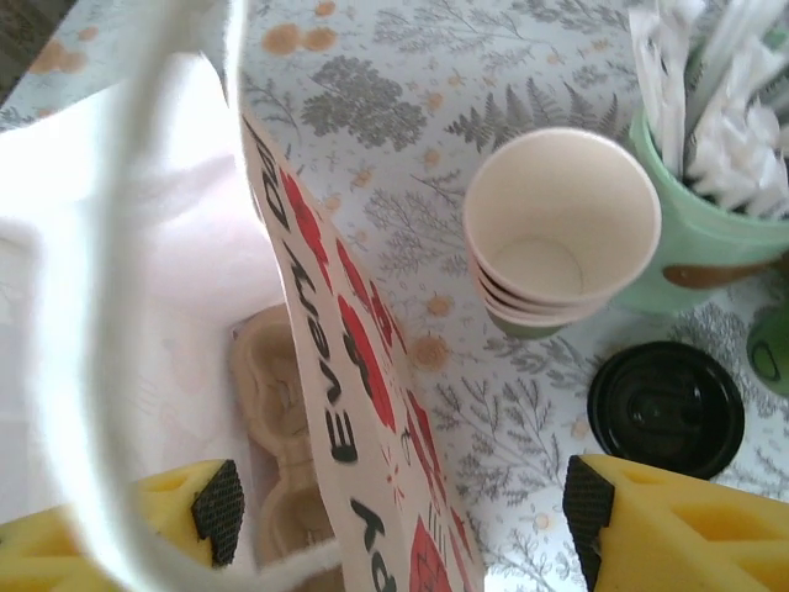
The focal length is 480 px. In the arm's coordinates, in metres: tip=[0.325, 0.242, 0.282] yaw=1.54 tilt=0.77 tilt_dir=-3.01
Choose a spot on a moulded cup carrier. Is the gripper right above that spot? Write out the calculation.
Moulded cup carrier: pixel (277, 408)
Spot straight below the gripper: (462, 461)
Gap right in the image: about -0.117 m
Gap up in the image: about 0.035 m
Image right, in the arm's axes = (cos(yaw), sin(yaw)) = (cos(1.54), sin(1.54)) = (0.031, 1.000)
Image up, in the arm's axes = (-sin(yaw), cos(yaw)) = (-1.000, 0.031)
Move = gap right * image right + gap up * image up = -0.117 * (0.031, 1.000) + 0.035 * (-1.000, 0.031) = (-0.039, -0.116) m
Goal = tip + move = (0.325, 0.242) + (-0.039, -0.116) = (0.286, 0.126) m
Distance to move = sqrt((-0.039)^2 + (-0.116)^2) = 0.122 m
Lined up (within 0.02 m)? 0.122 >= 0.02, so no
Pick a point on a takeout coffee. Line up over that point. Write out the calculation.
Takeout coffee: pixel (561, 228)
Spot straight below the gripper: (462, 461)
Gap right in the image: about 0.074 m
Gap up in the image: about 0.138 m
Image right, in the arm's axes = (cos(yaw), sin(yaw)) = (cos(1.54), sin(1.54)) = (0.031, 1.000)
Image up, in the arm's axes = (-sin(yaw), cos(yaw)) = (-1.000, 0.031)
Move = gap right * image right + gap up * image up = 0.074 * (0.031, 1.000) + 0.138 * (-1.000, 0.031) = (-0.136, 0.078) m
Goal = tip + move = (0.325, 0.242) + (-0.136, 0.078) = (0.189, 0.320) m
Distance to move = sqrt((-0.136)^2 + 0.078^2) = 0.157 m
Lined up before the move (within 0.02 m)? 0.157 >= 0.02, so no
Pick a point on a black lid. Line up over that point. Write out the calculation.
Black lid: pixel (666, 408)
Spot straight below the gripper: (462, 461)
Gap right in the image: about 0.136 m
Gap up in the image: about 0.030 m
Image right, in the arm's axes = (cos(yaw), sin(yaw)) = (cos(1.54), sin(1.54)) = (0.031, 1.000)
Image up, in the arm's axes = (-sin(yaw), cos(yaw)) = (-1.000, 0.031)
Move = gap right * image right + gap up * image up = 0.136 * (0.031, 1.000) + 0.030 * (-1.000, 0.031) = (-0.026, 0.137) m
Goal = tip + move = (0.325, 0.242) + (-0.026, 0.137) = (0.299, 0.379) m
Distance to move = sqrt((-0.026)^2 + 0.137^2) = 0.139 m
Lined up before the move (within 0.02 m)? 0.139 >= 0.02, so no
